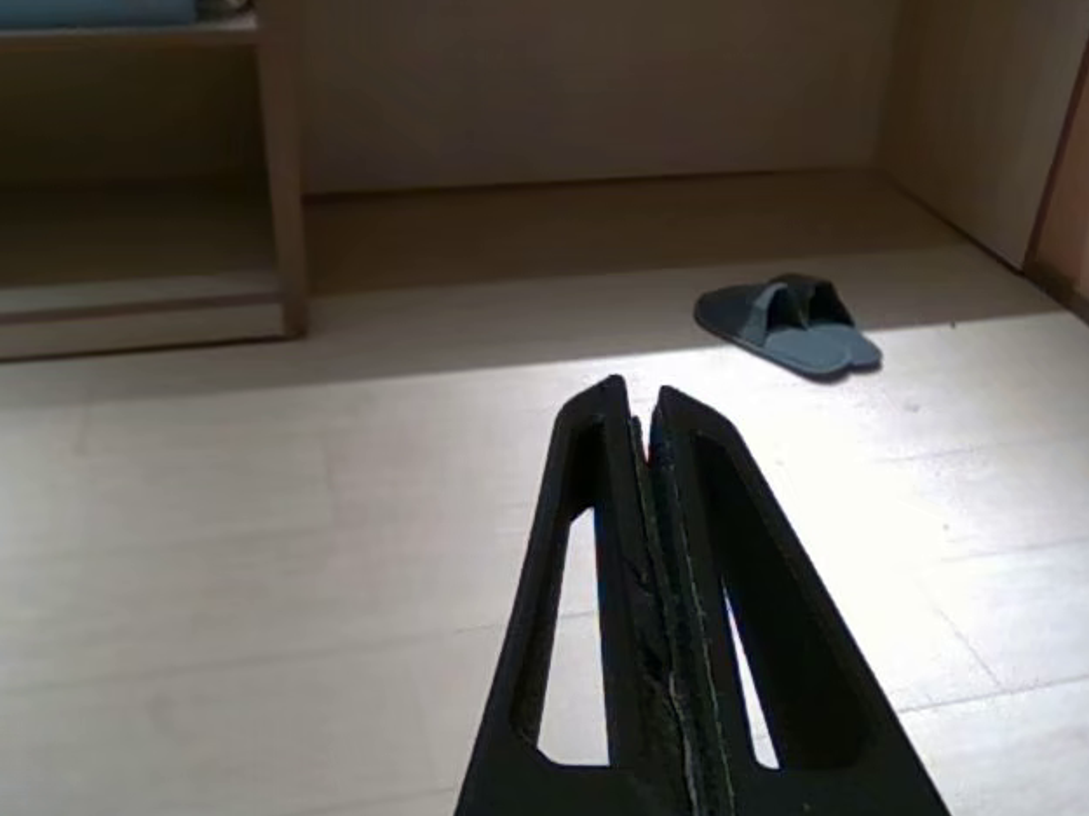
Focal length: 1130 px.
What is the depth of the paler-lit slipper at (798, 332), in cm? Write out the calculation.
Physical span ≈ 22.9 cm
Endpoints: (711, 291), (847, 355)
Apparent span = √((847 - 711)² + (355 - 291)²) = 150 px
Depth = focal length · physical span / apparent span = 1130 · 22.9 / 150 = 172.5 cm
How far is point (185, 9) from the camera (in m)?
1.361
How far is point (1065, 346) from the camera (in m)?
1.688
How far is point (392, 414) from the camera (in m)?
1.452
